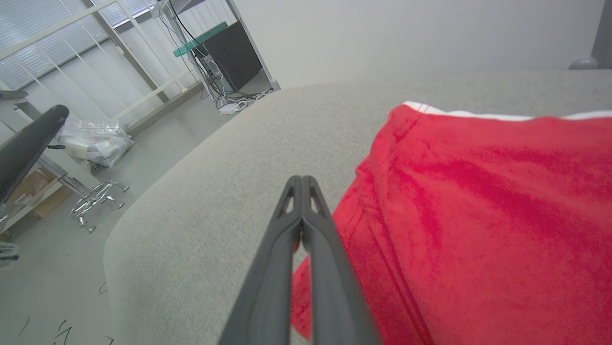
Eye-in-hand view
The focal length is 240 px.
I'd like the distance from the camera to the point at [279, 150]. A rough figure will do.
32 cm.
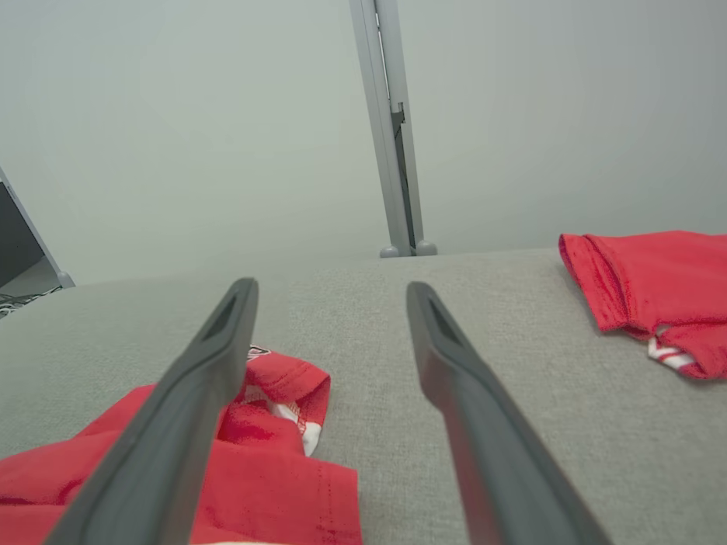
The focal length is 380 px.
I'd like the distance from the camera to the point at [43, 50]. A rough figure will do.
71 cm.
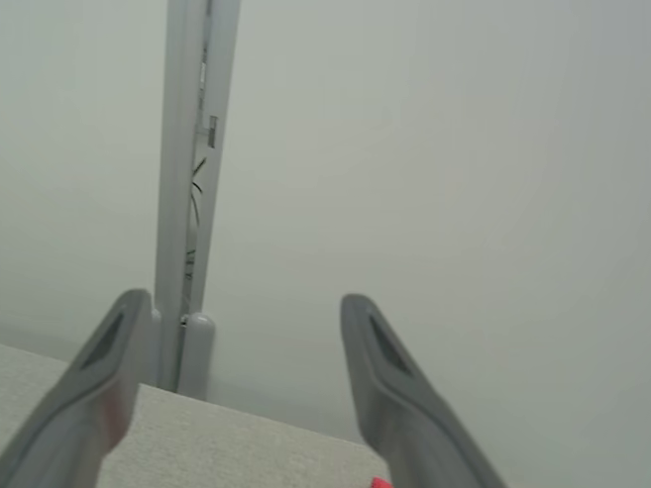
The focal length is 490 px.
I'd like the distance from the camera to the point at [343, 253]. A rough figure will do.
58 cm.
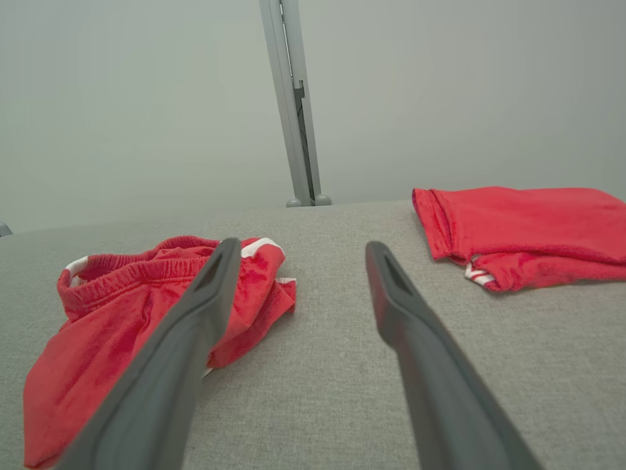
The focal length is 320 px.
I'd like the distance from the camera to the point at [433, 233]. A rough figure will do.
32 cm.
